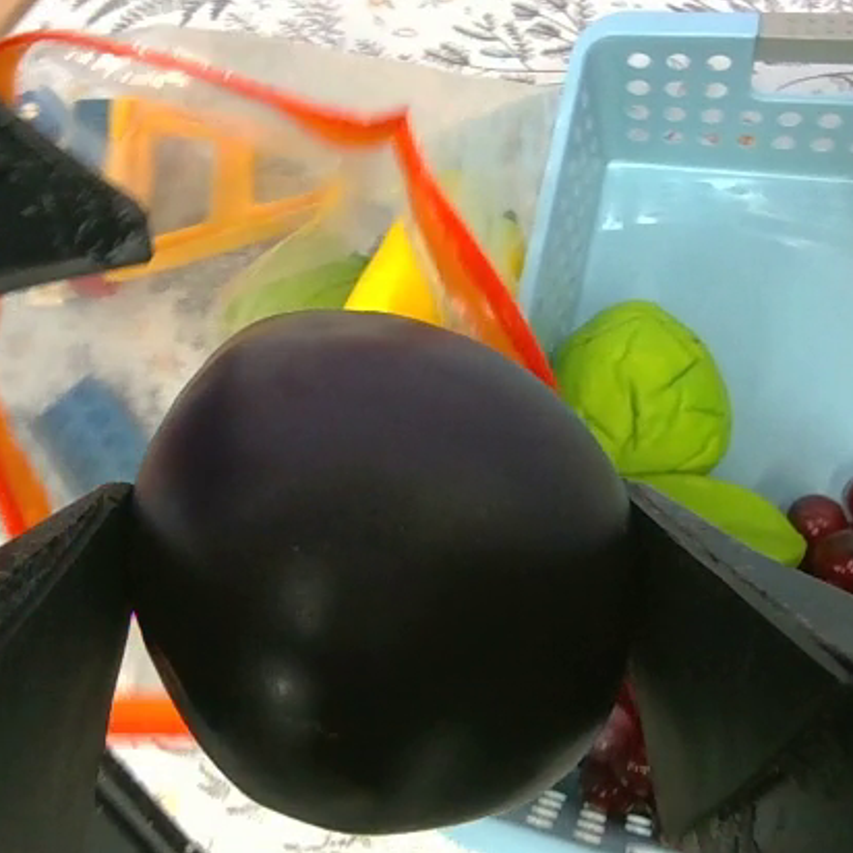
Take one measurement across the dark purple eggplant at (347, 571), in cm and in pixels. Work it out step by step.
Actual size: about 6.8 cm
Edges: (133, 559), (636, 589)
Size in pixels = sqrt((636 - 133)^2 + (589 - 559)^2) = 504 px
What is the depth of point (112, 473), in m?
0.41
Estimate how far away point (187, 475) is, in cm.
11.9
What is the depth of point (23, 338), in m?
0.47
